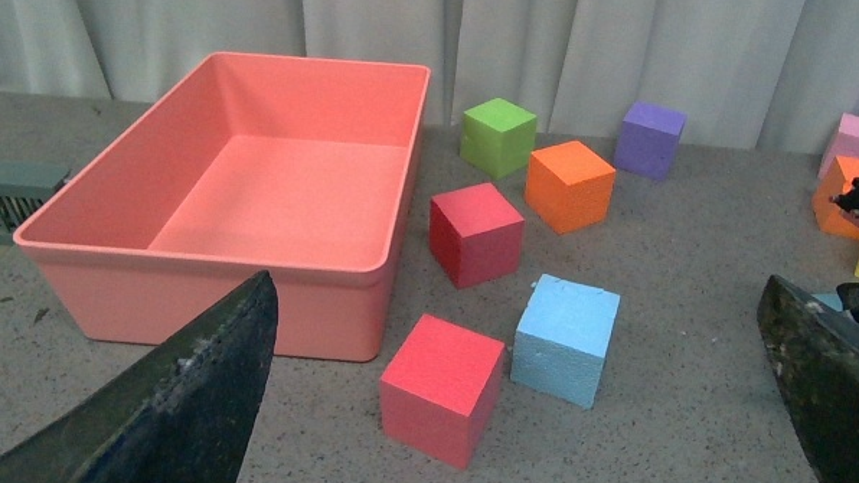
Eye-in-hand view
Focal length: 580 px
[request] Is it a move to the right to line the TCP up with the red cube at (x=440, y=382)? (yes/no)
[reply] no
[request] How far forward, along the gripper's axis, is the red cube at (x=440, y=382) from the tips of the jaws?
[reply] 6.3 in along the approach axis.
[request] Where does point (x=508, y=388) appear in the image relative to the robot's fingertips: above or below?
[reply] In the image, point (x=508, y=388) is below the robot's fingertips.
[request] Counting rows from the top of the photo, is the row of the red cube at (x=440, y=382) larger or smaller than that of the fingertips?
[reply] The row number is larger for the red cube at (x=440, y=382).
